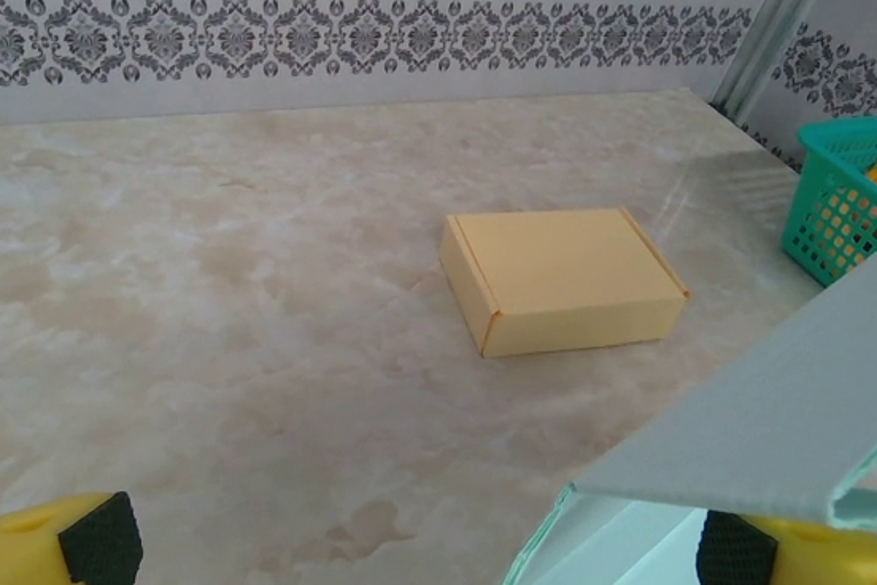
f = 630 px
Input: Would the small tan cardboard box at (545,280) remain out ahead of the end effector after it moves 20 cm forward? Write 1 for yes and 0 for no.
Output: 1
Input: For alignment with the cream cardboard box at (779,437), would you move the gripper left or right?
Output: right
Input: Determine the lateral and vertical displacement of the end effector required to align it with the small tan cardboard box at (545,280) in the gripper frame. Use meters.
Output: 0.086 m right, 0.101 m down
